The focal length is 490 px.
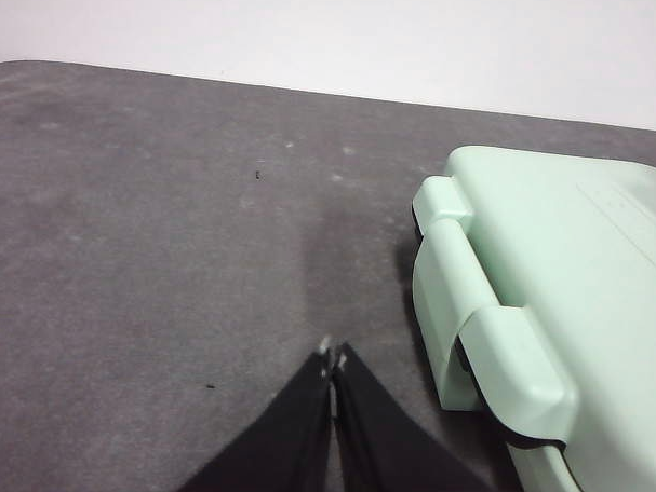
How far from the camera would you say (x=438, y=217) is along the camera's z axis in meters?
0.286

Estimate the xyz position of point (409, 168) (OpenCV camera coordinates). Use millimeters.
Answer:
(86, -82, 518)

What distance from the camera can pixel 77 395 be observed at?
0.795 feet

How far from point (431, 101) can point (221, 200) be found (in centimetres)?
41.5

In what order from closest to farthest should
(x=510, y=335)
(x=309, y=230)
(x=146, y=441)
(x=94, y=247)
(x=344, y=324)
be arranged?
(x=510, y=335) → (x=146, y=441) → (x=344, y=324) → (x=94, y=247) → (x=309, y=230)

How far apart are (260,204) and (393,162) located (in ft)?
0.581

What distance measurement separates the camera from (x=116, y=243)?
0.346 metres

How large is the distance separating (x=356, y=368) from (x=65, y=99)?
1.896 feet

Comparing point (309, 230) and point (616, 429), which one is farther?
point (309, 230)

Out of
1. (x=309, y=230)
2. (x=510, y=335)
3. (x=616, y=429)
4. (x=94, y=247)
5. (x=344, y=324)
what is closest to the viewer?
(x=616, y=429)

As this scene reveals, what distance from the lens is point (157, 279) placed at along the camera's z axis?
0.320m

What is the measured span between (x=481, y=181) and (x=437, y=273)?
7.1cm

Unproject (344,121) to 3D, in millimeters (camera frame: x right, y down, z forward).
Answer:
(20, -157, 617)

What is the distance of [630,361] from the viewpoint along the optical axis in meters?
0.176

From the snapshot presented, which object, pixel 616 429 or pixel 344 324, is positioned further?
pixel 344 324

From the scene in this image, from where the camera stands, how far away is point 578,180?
1.001 ft

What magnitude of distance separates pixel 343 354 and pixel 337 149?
44.3 cm

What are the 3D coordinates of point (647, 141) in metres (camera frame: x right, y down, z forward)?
(0.449, -0.147, 0.687)

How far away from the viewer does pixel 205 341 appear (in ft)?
0.923

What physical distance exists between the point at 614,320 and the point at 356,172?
12.95 inches

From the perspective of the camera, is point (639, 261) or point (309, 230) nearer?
point (639, 261)

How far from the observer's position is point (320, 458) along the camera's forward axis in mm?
100

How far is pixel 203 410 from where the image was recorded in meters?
0.245
